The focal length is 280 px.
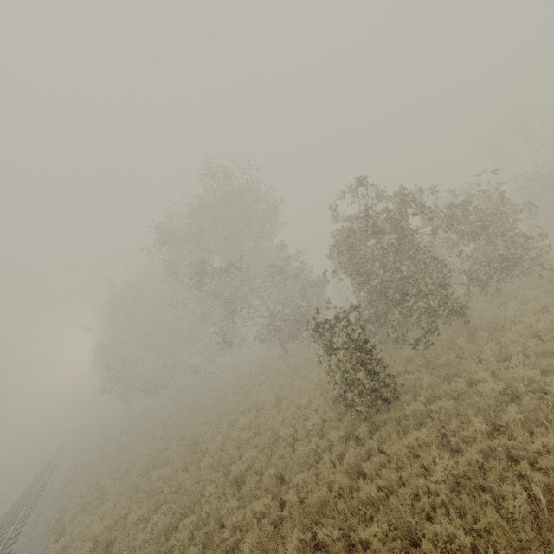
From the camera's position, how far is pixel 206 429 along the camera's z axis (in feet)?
52.9

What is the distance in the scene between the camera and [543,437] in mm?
5105

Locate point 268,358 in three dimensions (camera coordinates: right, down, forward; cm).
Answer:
(-82, 815, 2761)

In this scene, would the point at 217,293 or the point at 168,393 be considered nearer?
the point at 217,293

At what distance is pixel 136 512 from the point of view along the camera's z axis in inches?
404

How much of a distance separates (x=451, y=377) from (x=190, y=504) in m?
9.49

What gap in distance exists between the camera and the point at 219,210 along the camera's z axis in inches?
949

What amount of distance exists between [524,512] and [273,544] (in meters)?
5.12

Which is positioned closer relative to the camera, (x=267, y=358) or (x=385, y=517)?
(x=385, y=517)

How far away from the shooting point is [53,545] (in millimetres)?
10875

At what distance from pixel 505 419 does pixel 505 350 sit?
355 centimetres

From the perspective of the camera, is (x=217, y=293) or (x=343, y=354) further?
(x=217, y=293)

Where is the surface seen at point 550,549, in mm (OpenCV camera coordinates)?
(3994, 3981, 4051)

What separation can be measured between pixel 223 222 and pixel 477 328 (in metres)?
17.4

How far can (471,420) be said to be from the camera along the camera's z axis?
6.51 m

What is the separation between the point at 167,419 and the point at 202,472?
14.7 metres

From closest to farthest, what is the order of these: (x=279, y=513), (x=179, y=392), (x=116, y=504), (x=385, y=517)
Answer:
1. (x=385, y=517)
2. (x=279, y=513)
3. (x=116, y=504)
4. (x=179, y=392)

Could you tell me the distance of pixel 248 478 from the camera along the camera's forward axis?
922cm

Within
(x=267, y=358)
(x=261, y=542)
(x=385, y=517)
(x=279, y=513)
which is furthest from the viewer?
(x=267, y=358)

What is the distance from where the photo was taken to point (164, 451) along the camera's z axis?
16406 mm

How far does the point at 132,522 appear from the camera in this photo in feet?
33.3

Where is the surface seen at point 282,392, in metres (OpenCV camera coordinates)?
(0.31, 6.31, 15.12)
